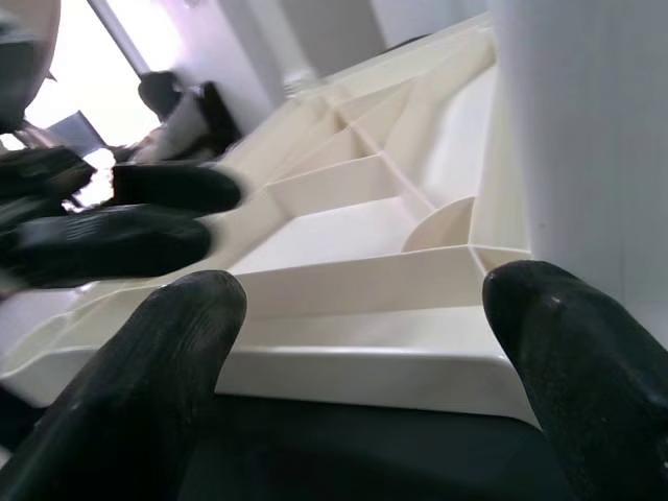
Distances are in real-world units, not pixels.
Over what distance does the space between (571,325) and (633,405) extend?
14 millimetres

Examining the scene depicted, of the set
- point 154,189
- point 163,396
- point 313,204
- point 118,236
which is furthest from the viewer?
point 313,204

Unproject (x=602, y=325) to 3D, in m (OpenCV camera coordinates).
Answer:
(0.041, 0.012, 0.064)

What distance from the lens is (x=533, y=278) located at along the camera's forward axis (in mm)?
81

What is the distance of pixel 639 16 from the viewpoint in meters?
0.063

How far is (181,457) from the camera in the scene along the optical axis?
2.72 inches

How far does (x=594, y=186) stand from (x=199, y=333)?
76mm

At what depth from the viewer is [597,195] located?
0.076 m

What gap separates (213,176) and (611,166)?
177 millimetres

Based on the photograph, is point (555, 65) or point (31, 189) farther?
point (31, 189)

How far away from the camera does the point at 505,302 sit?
0.088 metres

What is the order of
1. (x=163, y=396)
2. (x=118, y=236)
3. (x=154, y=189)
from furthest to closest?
1. (x=154, y=189)
2. (x=118, y=236)
3. (x=163, y=396)

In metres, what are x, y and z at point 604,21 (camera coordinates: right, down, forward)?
(0.040, -0.033, 0.063)

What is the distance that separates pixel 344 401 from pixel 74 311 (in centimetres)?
18.3

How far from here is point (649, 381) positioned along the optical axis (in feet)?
0.185

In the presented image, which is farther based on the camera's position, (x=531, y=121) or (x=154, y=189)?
(x=154, y=189)

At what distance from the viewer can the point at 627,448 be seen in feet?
0.191

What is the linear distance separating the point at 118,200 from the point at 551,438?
0.197 metres

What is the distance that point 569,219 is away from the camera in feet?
0.270

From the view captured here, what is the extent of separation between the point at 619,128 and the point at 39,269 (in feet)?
0.547

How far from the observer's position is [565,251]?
0.287 ft

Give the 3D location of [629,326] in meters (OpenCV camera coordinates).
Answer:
(0.045, 0.012, 0.064)

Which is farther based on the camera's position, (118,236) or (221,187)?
(221,187)
